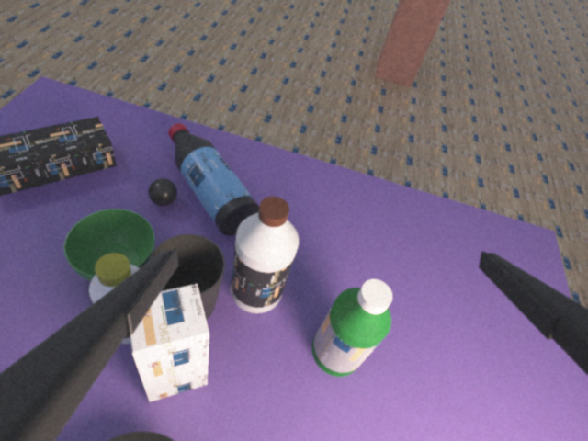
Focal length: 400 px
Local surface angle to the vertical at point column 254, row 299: 0 deg
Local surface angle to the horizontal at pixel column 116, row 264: 0 deg
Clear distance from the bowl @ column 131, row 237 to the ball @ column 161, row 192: 0.048 m
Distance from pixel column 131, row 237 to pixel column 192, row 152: 0.146 m
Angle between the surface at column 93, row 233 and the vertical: 29 deg
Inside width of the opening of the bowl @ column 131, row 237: 0.096 m
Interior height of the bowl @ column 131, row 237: 0.044 m
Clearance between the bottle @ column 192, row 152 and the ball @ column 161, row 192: 0.018 m
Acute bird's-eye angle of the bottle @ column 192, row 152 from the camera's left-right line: 55 deg
